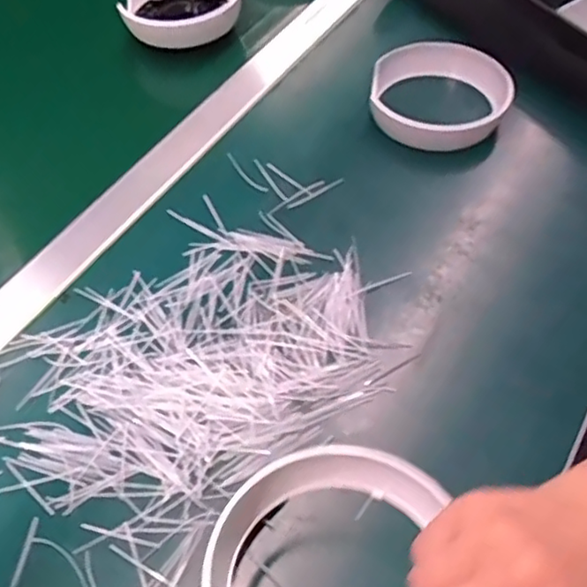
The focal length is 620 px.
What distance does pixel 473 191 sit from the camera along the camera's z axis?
1.645ft

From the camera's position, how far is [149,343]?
0.41 metres

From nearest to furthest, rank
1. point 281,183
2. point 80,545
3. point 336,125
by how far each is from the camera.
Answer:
point 80,545 < point 281,183 < point 336,125

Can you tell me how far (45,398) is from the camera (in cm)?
38.8

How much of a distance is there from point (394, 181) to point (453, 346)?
6.19 inches

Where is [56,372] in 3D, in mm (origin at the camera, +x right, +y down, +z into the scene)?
(-153, 52, 399)

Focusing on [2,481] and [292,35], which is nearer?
[2,481]

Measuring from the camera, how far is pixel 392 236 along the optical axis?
486 millimetres

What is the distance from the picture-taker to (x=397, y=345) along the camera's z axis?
16.05 inches

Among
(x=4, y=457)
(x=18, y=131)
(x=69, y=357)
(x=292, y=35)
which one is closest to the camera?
(x=4, y=457)

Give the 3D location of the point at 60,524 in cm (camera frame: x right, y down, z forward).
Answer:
(-13.1, 13.0, 33.7)

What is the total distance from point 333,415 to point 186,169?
0.24m

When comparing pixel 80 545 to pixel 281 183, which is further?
pixel 281 183

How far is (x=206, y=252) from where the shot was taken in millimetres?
462

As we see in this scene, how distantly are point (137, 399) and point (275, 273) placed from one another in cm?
13.3

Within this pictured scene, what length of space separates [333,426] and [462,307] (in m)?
0.13

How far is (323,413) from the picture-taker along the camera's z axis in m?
0.38

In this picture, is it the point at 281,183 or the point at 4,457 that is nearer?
the point at 4,457

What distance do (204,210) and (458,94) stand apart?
0.872 feet

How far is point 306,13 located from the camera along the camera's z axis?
764 millimetres

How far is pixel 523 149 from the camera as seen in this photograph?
54.2 centimetres

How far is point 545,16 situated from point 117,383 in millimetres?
473

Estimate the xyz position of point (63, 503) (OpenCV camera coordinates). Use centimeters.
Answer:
(-13.1, 12.0, 34.4)
